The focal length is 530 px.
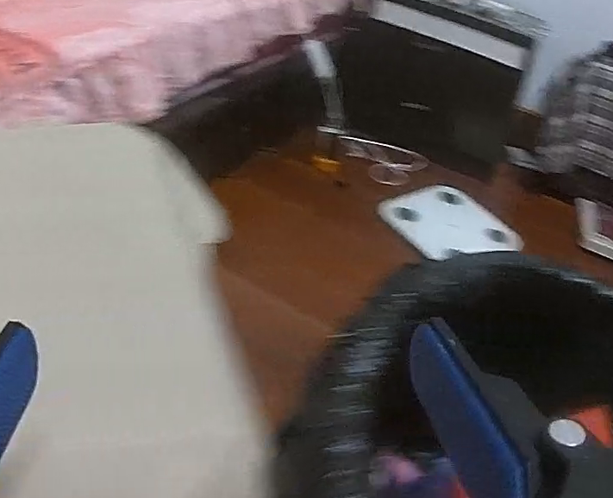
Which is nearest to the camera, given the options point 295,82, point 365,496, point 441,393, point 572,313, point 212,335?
point 441,393

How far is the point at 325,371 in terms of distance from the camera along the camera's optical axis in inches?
9.77

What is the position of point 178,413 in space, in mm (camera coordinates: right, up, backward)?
(-62, -84, -251)

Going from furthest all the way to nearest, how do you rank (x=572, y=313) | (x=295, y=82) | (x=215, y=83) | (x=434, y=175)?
(x=434, y=175), (x=295, y=82), (x=215, y=83), (x=572, y=313)

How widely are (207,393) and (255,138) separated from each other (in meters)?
1.147

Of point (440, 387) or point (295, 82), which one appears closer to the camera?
point (440, 387)

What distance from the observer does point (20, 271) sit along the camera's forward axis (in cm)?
29.4

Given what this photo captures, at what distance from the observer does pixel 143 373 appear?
0.265 meters

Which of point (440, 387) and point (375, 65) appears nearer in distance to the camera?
point (440, 387)

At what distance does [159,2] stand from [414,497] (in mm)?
1010

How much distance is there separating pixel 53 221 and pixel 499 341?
33.3 cm

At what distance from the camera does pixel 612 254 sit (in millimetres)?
1294

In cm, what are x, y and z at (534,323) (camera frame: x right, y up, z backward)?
(17.1, -5.9, -36.8)

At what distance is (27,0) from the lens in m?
0.864

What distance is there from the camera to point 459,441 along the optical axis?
0.095 metres

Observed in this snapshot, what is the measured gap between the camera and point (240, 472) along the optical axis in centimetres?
23.3

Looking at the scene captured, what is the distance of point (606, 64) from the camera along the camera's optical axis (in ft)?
4.135

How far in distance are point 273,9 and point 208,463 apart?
118.2 cm

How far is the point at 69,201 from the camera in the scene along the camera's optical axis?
13.94 inches

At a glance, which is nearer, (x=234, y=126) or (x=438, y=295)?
(x=438, y=295)

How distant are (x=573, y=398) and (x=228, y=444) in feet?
0.929

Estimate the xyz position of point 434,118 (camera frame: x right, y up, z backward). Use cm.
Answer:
(38.2, 36.8, -148.1)

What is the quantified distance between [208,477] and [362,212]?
1.097 m
